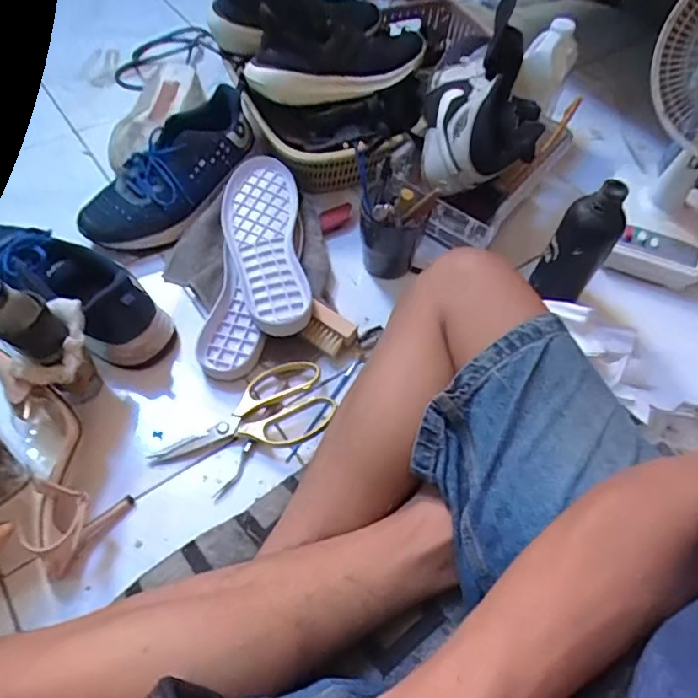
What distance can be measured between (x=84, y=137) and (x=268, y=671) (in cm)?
80.1

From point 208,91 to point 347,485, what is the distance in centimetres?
68.2

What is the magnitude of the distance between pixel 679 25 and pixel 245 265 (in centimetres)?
54.8

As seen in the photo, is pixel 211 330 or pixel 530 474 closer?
pixel 530 474

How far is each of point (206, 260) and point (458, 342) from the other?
0.366 meters

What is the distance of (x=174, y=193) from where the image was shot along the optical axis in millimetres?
707

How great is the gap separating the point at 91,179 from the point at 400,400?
586 mm

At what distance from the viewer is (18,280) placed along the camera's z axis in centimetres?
57.1

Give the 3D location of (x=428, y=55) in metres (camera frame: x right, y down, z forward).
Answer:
(0.140, -0.515, 0.952)

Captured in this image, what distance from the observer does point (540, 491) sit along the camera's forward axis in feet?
1.411

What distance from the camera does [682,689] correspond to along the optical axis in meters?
0.251

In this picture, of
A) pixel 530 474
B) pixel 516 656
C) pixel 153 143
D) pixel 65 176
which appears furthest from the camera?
pixel 65 176

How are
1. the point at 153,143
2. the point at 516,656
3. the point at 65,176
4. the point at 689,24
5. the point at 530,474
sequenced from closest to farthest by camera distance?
the point at 516,656
the point at 530,474
the point at 689,24
the point at 153,143
the point at 65,176

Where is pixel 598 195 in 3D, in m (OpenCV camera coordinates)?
(0.267, -0.164, 0.583)

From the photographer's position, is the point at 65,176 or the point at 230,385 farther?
the point at 65,176

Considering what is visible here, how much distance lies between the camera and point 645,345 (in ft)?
2.241

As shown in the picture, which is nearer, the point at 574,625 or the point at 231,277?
the point at 574,625

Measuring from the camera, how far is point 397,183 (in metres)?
0.662

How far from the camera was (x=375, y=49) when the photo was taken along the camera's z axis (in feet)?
2.487

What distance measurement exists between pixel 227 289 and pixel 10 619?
1.321 ft

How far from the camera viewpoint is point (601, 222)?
607 mm

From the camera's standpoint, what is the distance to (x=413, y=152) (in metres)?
0.717

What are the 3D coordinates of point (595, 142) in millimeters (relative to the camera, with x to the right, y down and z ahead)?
(405, -338, 892)
